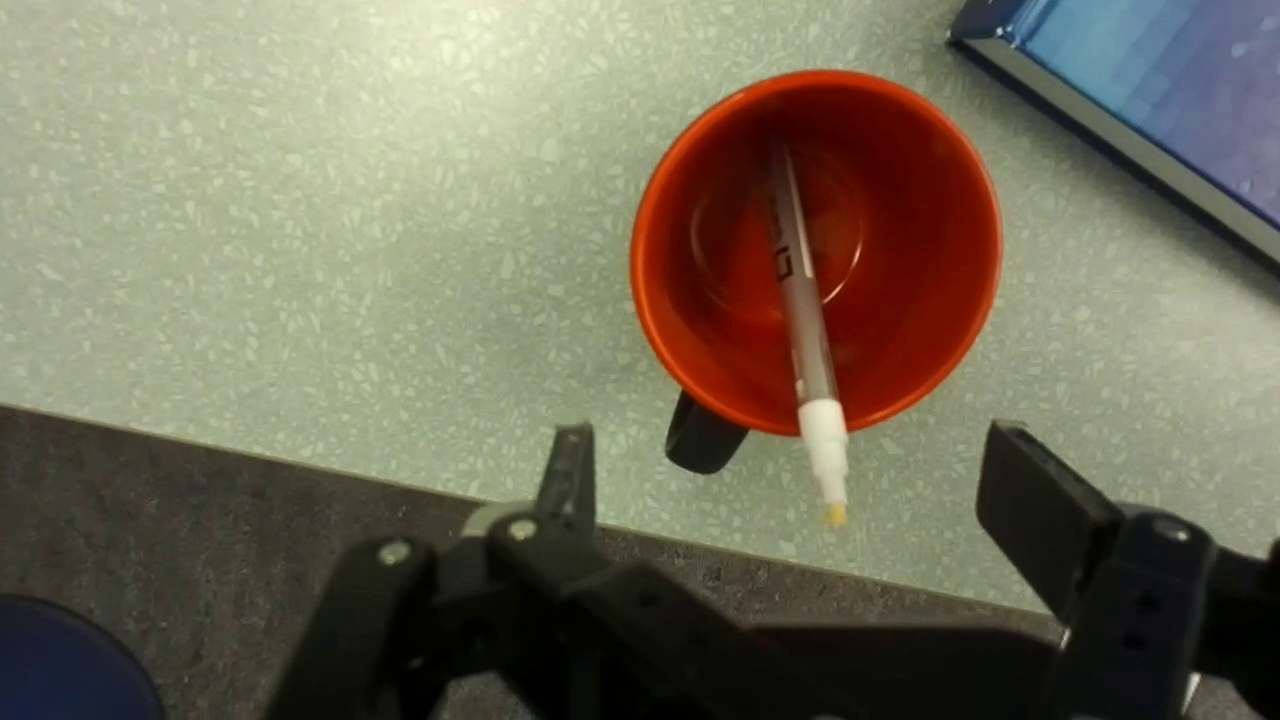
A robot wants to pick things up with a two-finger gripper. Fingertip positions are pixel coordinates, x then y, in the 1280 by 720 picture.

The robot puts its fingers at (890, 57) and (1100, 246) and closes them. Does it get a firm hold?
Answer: No

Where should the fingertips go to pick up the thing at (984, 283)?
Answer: [[760, 439], [1012, 214]]

